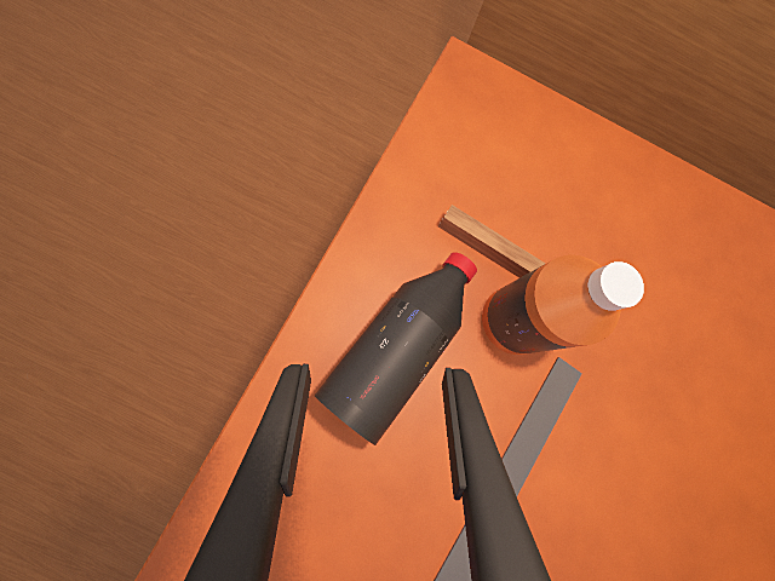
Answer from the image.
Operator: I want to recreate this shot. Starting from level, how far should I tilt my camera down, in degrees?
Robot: 75 degrees
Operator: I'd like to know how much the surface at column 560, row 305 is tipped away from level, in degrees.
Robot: 54 degrees
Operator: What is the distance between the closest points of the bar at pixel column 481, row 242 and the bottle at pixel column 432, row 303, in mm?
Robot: 33 millimeters
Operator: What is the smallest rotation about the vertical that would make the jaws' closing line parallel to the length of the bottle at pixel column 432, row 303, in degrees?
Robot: 54 degrees
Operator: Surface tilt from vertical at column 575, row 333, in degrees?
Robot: 35 degrees
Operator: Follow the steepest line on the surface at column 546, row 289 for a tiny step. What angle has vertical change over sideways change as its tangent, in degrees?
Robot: 55 degrees
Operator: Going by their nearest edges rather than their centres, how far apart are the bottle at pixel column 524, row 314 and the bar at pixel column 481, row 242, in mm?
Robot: 7 millimeters
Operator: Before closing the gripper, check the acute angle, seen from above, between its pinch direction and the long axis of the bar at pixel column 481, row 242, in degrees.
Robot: 30 degrees
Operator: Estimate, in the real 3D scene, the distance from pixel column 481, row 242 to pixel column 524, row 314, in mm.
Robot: 107 millimeters
